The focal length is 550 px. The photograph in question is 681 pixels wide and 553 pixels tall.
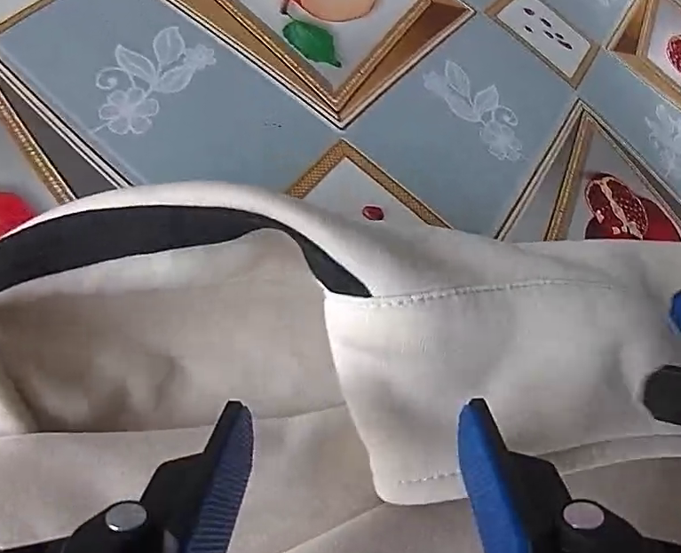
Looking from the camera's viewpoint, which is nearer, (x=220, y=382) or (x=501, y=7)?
(x=220, y=382)

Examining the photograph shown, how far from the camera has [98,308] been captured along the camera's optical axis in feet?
0.467

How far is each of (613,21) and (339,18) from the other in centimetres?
22.5

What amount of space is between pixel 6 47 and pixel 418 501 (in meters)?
0.225

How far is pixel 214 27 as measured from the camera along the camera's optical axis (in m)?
0.213

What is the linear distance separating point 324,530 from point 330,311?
5.8 cm

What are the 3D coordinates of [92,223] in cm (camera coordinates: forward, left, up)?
(13.5, 6.6, 1.4)

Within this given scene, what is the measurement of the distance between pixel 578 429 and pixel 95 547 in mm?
135

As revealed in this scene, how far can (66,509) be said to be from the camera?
0.378 feet

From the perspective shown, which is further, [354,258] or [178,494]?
[354,258]

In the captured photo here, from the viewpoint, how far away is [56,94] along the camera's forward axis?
17.9 cm

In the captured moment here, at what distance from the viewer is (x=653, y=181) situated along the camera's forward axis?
27.1 centimetres

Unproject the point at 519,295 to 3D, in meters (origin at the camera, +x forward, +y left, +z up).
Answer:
(0.157, -0.053, -0.005)

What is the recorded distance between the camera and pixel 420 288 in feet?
0.473

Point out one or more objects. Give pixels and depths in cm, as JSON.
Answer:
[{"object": "black-lined neckline", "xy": [197, 337], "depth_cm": 15.3}, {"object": "fruit-patterned blue tablecloth", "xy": [214, 70], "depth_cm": 20.4}]

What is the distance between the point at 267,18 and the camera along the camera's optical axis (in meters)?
0.224

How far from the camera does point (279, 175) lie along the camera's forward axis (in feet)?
0.636

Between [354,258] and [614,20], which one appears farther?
[614,20]
